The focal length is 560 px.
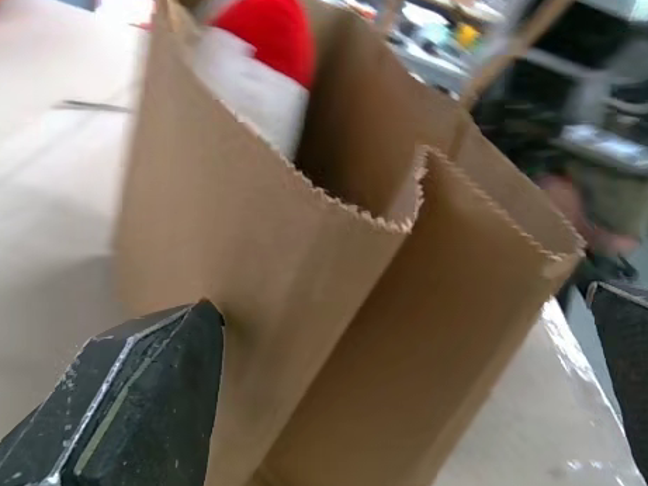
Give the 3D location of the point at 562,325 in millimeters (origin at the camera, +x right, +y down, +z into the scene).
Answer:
(168, 58, 382)

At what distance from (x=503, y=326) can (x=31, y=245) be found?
10.18 inches

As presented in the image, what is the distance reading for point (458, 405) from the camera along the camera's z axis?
11.5 cm

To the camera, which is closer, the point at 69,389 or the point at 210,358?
the point at 69,389

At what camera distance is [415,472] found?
0.431 ft

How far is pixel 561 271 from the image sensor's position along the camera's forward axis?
9.9 centimetres

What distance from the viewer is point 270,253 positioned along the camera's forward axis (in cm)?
8.9

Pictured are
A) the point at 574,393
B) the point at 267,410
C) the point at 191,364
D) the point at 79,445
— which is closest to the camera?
the point at 79,445

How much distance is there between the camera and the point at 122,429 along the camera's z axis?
0.197ft

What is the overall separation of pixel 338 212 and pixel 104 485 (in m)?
0.043

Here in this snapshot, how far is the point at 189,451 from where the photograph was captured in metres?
0.077

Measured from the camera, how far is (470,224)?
9.9cm

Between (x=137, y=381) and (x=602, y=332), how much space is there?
7.4 centimetres

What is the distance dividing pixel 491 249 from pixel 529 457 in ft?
0.672

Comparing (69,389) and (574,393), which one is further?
(574,393)

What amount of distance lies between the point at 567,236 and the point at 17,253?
0.262 meters

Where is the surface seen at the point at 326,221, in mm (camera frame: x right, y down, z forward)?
(0, -3, 78)

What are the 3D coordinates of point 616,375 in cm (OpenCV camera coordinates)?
(4.7, 2.2, 8.7)

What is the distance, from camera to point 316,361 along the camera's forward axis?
97 mm

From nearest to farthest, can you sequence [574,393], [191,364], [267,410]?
1. [191,364]
2. [267,410]
3. [574,393]

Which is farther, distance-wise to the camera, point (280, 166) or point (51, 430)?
point (280, 166)

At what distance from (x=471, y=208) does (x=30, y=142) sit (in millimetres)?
358

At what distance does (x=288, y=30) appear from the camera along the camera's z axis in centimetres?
18.5
